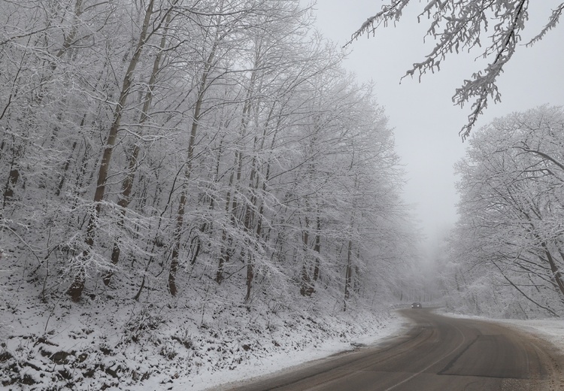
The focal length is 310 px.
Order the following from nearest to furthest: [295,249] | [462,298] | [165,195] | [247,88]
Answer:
1. [247,88]
2. [165,195]
3. [295,249]
4. [462,298]

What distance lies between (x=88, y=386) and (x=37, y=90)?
556 centimetres

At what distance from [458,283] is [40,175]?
4949cm

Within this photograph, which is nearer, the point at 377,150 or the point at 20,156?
the point at 20,156

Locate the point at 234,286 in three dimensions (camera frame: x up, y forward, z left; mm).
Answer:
(-3708, 12539, 1938)

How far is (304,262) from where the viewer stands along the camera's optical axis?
14.5 meters

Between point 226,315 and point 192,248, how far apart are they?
100 inches

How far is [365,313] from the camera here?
63.3ft

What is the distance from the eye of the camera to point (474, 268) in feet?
71.1

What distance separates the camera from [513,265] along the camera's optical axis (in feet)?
64.2

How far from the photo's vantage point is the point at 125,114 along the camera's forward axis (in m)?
9.77

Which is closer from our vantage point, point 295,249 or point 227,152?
point 227,152

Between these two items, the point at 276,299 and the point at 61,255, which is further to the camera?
the point at 276,299

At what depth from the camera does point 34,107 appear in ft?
19.7

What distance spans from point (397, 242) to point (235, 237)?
1488 centimetres

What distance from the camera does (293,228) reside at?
13.2 meters

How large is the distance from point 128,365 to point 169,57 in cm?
840

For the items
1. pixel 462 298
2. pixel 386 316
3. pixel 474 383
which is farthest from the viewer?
pixel 462 298

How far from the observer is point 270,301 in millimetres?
12727

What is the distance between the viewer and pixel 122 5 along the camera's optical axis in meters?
8.79

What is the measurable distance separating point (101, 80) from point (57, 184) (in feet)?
12.4

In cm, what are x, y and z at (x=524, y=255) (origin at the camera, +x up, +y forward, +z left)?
(-384, 1986, -1559)

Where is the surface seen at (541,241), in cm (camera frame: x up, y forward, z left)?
(-202, 1348, -1133)
